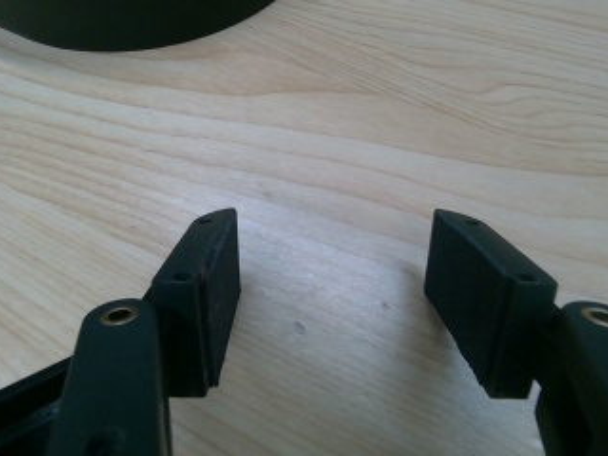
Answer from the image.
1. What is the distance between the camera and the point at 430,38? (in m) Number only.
0.16
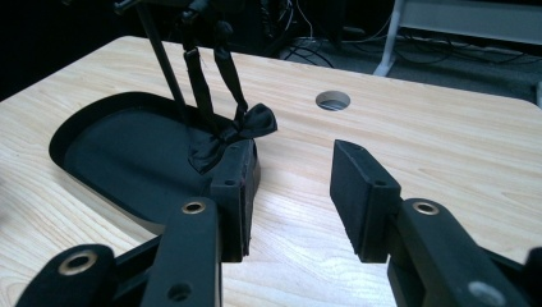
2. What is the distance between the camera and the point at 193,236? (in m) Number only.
0.06
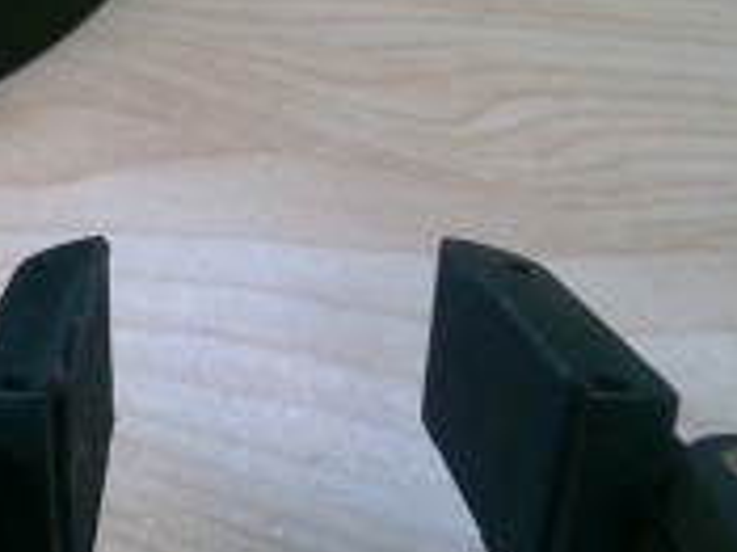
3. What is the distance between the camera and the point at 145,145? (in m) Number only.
0.19
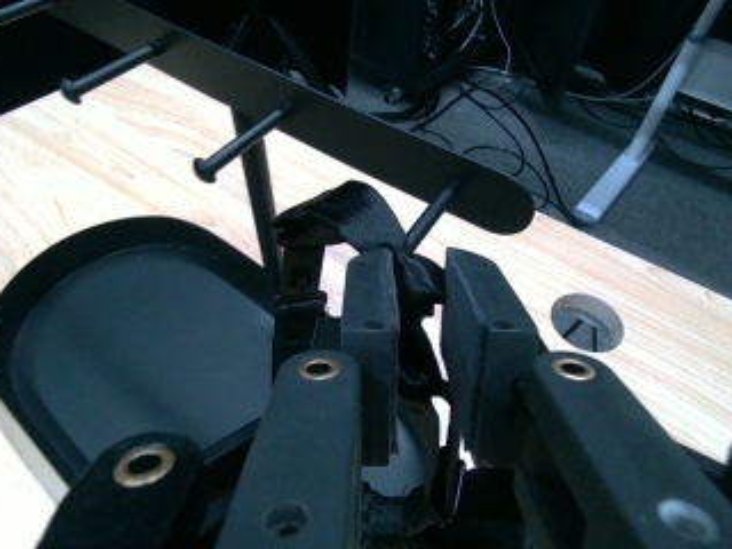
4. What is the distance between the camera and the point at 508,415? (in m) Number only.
0.08
